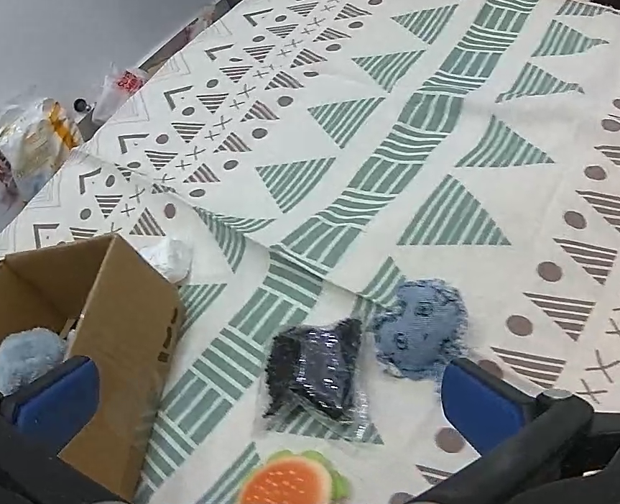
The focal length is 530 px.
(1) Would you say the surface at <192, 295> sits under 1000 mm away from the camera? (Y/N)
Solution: Y.
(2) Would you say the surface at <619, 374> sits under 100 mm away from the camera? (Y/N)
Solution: N.
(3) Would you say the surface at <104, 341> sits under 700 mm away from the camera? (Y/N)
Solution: Y.
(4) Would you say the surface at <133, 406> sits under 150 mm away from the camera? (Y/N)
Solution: N.
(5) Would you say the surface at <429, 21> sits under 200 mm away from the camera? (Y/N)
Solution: N.
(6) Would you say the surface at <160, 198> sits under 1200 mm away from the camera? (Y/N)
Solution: Y.
